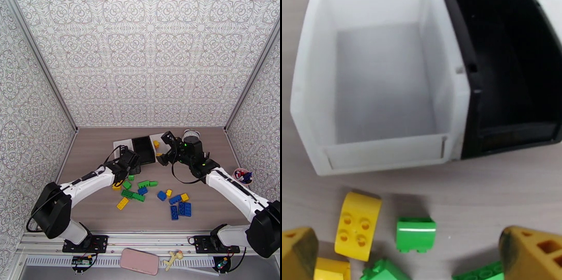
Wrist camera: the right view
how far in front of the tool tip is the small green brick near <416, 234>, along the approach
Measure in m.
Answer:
0.051 m.
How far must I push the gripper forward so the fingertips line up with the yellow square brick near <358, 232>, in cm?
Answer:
5.5 cm.
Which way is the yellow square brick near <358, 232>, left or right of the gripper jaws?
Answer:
Left.
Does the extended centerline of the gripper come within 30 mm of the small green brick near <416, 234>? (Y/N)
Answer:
N.
